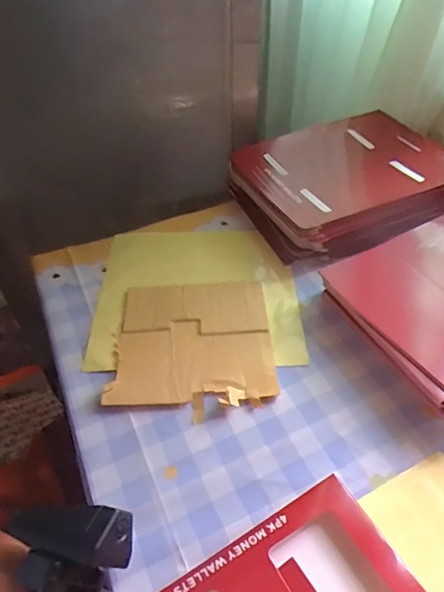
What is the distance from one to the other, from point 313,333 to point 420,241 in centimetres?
16.1

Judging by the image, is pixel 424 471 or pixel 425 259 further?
pixel 425 259

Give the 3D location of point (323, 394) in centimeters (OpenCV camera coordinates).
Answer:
(9.3, 9.1, 41.7)

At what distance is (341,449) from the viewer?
38.0cm

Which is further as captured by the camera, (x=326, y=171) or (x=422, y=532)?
(x=326, y=171)

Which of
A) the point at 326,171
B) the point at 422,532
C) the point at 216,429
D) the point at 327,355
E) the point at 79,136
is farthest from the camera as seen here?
the point at 79,136

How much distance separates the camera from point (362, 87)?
2.468 ft

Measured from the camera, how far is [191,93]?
78.3 cm

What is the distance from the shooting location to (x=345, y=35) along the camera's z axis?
0.772 metres

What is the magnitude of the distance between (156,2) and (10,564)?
0.627m

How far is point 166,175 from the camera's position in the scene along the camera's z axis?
1.032m

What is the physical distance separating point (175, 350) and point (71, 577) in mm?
233

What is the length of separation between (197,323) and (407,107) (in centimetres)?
49.5

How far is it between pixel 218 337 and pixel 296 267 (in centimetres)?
14.5

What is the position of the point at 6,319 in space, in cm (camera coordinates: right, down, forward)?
(-54.2, 6.0, 113.8)

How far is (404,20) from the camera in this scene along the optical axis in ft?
2.046

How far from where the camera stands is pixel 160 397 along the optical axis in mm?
413

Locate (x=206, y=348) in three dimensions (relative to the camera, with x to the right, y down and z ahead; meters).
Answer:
(-0.016, 0.053, 0.456)

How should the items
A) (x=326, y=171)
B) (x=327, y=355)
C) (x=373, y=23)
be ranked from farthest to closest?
(x=326, y=171)
(x=373, y=23)
(x=327, y=355)

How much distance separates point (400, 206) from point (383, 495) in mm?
327

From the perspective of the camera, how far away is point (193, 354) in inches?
17.68

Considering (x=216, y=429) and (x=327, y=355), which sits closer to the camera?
(x=216, y=429)

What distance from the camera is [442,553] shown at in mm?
331
